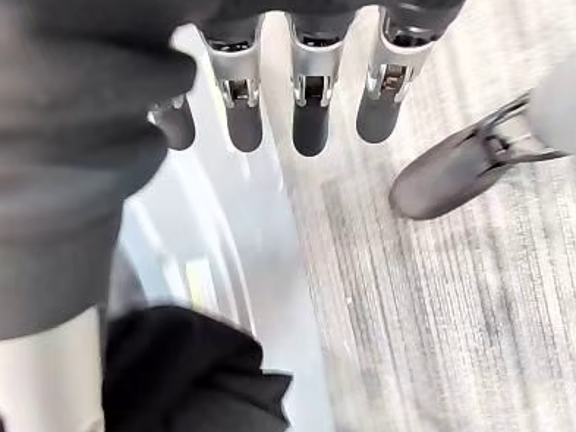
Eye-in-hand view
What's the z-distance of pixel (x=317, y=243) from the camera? 19.8 inches
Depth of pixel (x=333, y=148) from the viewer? 19.5 inches
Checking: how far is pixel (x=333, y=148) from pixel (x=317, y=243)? 4.1 inches
